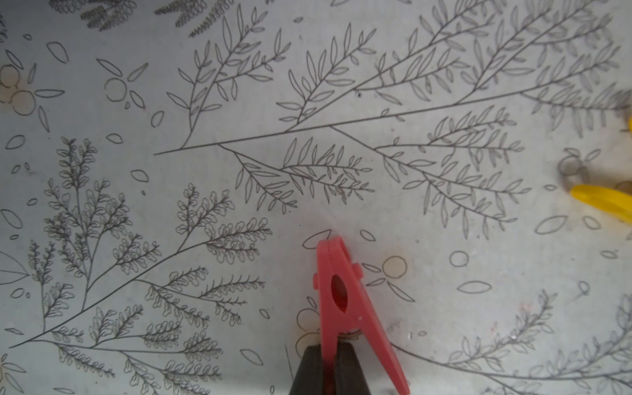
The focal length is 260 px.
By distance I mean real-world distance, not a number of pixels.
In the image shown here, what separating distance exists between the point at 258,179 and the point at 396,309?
64 mm

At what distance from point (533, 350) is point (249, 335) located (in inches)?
3.98

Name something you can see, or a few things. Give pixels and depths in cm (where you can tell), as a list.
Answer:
- yellow clothespin (628, 211)
- red-pink clothespin (337, 292): 8.8 cm

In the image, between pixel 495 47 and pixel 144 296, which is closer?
pixel 495 47

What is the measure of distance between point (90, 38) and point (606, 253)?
185 mm

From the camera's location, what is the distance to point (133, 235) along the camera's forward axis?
0.320 feet

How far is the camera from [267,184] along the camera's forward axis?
0.090 metres

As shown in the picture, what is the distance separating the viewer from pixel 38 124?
3.82 inches

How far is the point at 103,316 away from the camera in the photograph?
0.336 feet

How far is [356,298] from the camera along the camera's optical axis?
8.4cm

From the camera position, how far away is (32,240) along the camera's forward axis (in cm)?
10.2

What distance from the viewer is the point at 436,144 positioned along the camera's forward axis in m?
0.083

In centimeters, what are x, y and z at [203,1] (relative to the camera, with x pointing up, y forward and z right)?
(6.0, 8.7, -3.7)

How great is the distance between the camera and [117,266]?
0.100 m

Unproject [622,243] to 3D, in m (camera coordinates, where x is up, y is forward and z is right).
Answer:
(-0.014, 0.079, 0.099)
